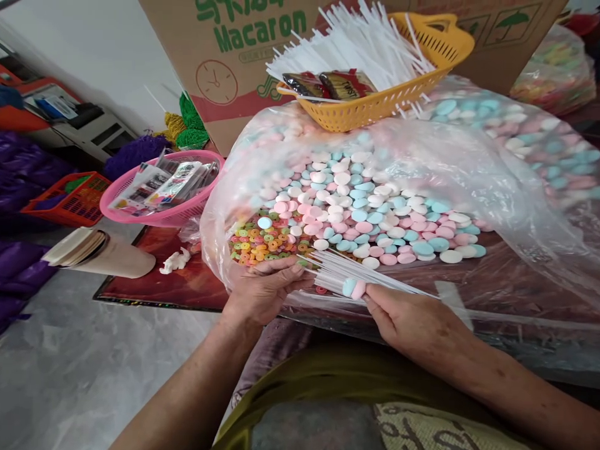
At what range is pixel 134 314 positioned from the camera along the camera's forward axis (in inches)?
40.16

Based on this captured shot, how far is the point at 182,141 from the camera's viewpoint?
4.936 ft

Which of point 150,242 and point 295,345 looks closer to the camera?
point 295,345

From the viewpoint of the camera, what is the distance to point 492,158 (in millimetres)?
234

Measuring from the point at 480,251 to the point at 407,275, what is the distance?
0.114 m

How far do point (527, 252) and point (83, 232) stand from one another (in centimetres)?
59.4

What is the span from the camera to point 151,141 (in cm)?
160.6

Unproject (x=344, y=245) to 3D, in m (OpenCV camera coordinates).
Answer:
(0.074, 0.047, 0.346)

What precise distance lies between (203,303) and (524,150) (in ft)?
2.026

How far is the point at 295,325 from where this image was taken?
0.354 m

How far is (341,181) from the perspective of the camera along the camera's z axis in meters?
0.334

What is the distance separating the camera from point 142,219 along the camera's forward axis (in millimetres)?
362

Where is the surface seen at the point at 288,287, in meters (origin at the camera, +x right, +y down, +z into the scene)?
(-0.018, 0.115, 0.267)

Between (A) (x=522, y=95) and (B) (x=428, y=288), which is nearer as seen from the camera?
(B) (x=428, y=288)

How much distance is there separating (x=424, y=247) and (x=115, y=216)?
568mm

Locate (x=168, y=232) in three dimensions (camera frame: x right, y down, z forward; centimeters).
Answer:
(-32.9, 2.6, 45.6)

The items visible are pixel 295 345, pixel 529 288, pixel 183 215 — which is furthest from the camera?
pixel 183 215

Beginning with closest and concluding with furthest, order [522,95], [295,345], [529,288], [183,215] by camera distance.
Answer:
1. [529,288]
2. [295,345]
3. [183,215]
4. [522,95]

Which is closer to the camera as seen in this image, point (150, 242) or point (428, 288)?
point (428, 288)

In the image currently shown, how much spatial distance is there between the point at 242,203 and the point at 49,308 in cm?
210.7

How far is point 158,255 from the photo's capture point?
411 mm

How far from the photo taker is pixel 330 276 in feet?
1.058

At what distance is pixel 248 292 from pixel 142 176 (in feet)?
1.350
